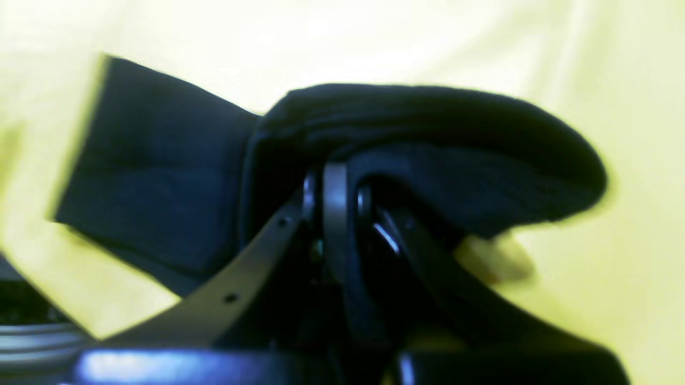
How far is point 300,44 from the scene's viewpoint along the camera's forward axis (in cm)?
30.4

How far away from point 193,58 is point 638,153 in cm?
43.0

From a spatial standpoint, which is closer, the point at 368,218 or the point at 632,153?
the point at 368,218

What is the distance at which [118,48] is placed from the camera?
0.334 m

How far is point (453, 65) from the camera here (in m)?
0.278

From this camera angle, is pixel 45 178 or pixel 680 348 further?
pixel 45 178

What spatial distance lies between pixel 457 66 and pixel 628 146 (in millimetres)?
157

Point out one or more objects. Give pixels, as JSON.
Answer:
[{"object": "black cloth", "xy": [150, 177]}]

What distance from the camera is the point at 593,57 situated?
26.2 cm

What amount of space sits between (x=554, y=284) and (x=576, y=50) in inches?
8.31

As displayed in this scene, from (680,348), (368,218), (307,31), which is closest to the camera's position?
(368,218)

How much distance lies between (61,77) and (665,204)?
1.988 ft

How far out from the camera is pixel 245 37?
314 millimetres

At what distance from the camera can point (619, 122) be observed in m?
0.246

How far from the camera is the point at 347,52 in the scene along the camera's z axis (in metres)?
0.294

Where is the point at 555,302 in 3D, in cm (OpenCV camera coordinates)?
(16.1, 8.3, 22.0)

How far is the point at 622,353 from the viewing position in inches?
8.13

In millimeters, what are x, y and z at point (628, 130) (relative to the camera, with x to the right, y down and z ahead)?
(240, -52, 243)
